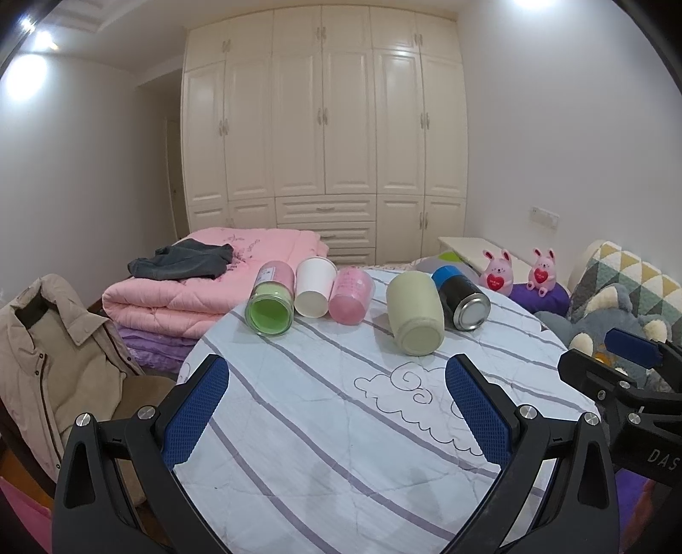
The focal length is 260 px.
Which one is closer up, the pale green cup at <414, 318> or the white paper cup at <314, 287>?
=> The pale green cup.
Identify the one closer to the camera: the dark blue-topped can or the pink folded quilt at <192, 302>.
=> The dark blue-topped can.
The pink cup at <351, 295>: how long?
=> 0.092 metres.
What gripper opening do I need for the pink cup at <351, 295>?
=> 0.058 metres.
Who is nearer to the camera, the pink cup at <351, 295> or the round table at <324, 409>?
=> The round table.
